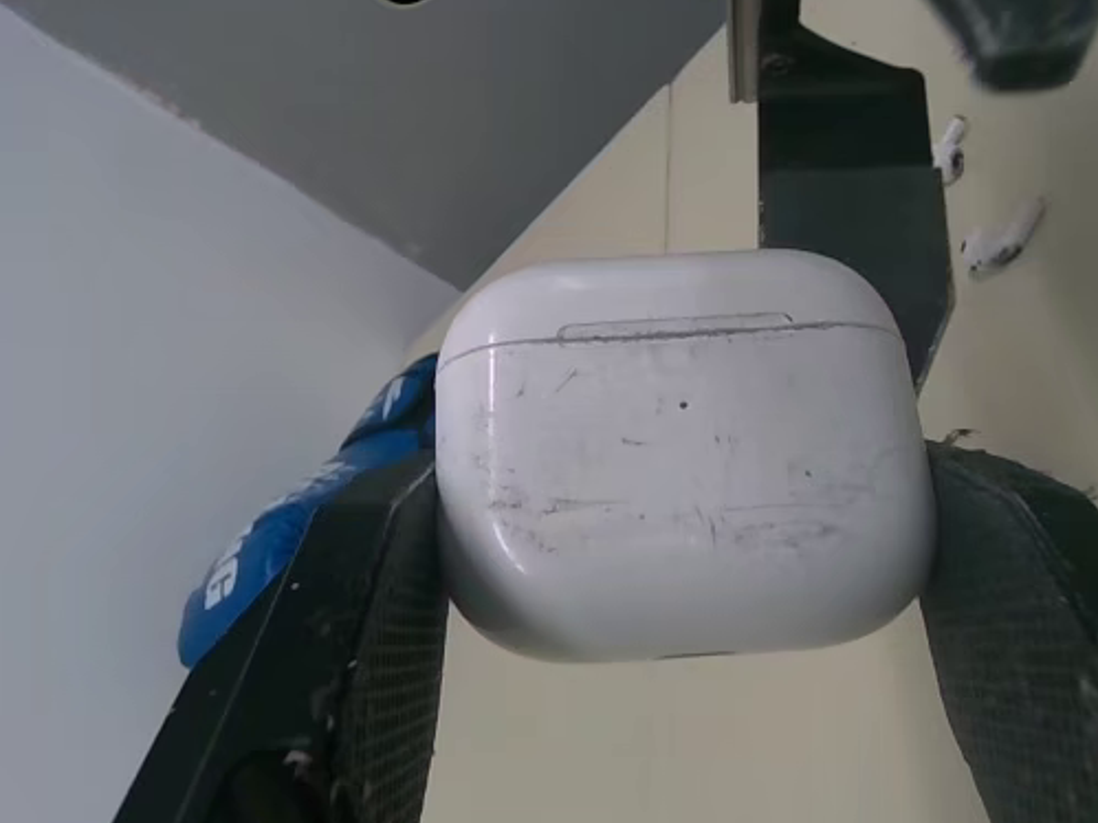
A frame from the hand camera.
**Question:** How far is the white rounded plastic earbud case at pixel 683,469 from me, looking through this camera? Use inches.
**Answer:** about 3.3 inches

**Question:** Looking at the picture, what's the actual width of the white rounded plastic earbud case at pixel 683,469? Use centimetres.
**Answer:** about 4.9 centimetres

